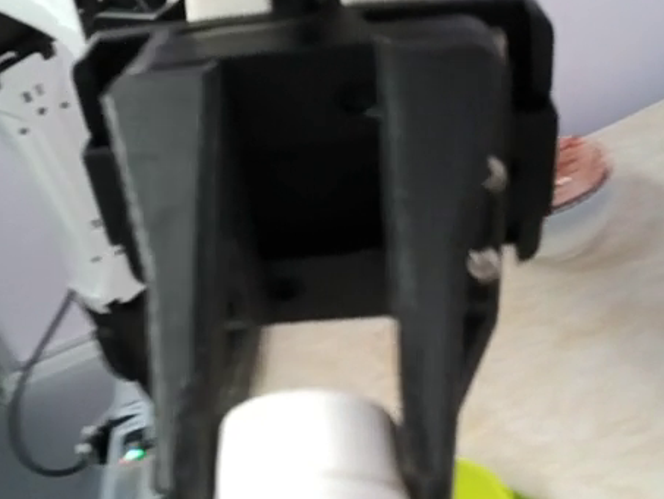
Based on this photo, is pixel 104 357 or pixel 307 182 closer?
pixel 307 182

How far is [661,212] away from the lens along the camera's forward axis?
63.1cm

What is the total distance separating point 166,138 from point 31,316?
0.771 meters

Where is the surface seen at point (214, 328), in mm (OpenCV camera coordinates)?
(-18, 12, 112)

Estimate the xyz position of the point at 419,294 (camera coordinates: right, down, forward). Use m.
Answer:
(0.012, 0.006, 0.103)

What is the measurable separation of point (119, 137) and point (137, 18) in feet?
0.469

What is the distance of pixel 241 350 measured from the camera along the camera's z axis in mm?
147

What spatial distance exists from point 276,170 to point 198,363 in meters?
0.059

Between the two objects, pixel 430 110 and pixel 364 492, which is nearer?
pixel 364 492

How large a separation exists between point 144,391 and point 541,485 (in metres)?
0.332

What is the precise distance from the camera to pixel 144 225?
113 millimetres

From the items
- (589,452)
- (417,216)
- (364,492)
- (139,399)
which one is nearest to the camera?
(364,492)

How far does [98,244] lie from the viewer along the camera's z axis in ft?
1.713

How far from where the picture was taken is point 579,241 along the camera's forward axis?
598 mm

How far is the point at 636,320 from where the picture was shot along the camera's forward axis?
0.537 meters

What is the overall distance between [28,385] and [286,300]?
74.1cm

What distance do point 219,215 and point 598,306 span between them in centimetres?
50.5

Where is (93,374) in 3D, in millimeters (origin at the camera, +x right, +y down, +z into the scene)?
(-255, 136, 776)

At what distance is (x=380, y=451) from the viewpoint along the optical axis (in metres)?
0.092

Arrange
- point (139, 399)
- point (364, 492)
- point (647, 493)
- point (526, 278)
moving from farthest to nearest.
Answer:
1. point (139, 399)
2. point (526, 278)
3. point (647, 493)
4. point (364, 492)

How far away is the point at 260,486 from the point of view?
0.283 ft

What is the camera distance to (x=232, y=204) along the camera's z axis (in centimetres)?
13.2
